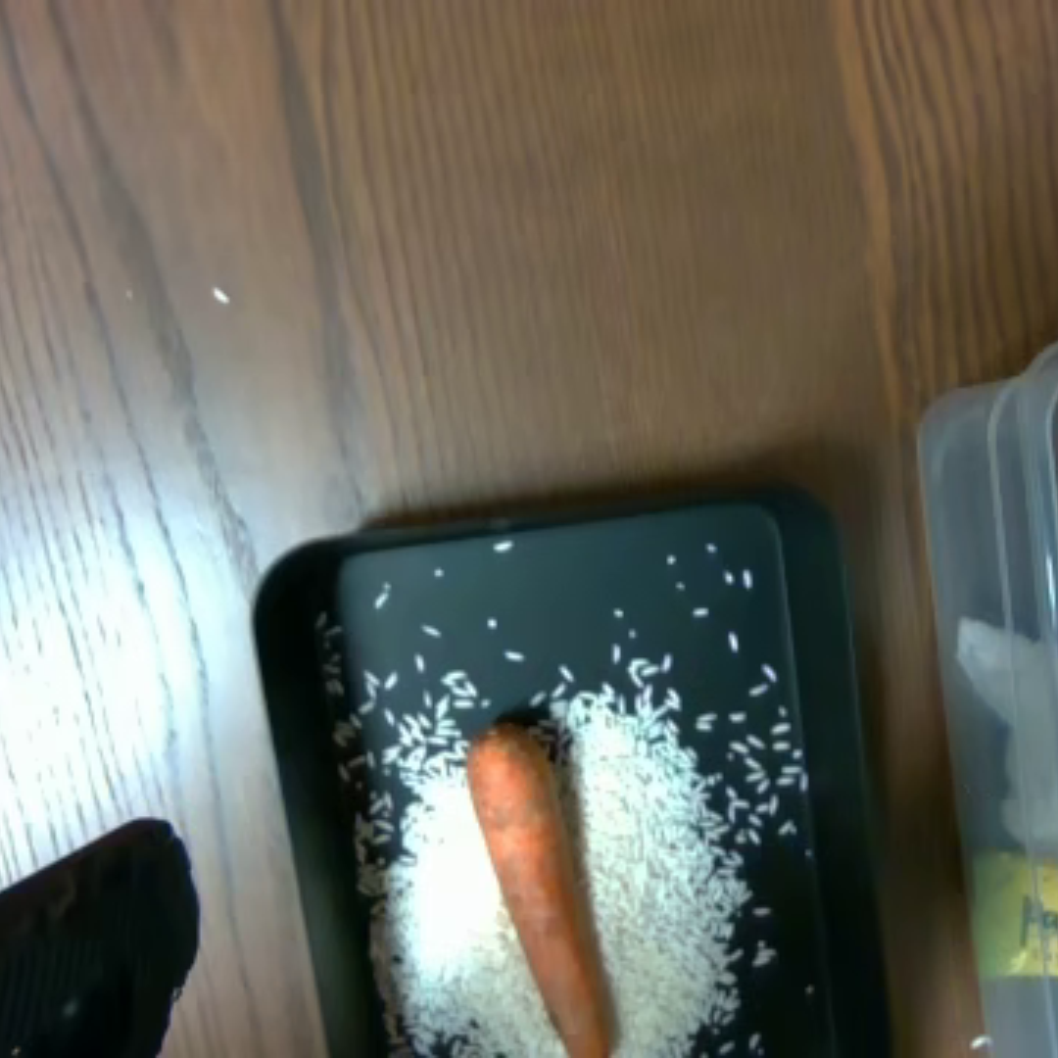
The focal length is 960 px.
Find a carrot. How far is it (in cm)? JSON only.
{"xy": [512, 783], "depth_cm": 31.8}
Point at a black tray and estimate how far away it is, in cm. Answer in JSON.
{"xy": [571, 571], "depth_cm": 33.8}
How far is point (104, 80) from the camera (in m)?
0.31
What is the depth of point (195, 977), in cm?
33.9
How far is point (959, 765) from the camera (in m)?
0.36
